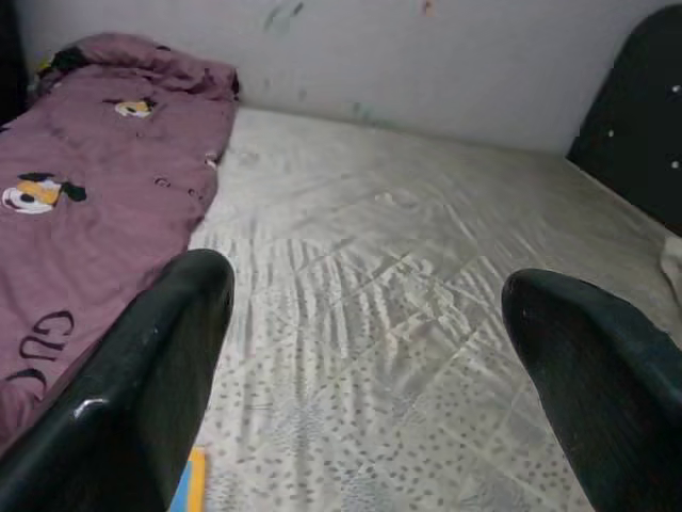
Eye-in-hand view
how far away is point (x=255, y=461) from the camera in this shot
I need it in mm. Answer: Around 440 mm.
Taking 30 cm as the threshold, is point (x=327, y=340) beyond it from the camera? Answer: yes
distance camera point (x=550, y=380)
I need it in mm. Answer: That's 84 mm.
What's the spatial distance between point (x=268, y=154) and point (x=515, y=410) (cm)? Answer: That's roughly 79.1 cm.
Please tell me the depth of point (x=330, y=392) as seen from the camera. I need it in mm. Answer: Around 527 mm.
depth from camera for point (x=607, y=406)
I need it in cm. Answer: Close to 6.8 cm.
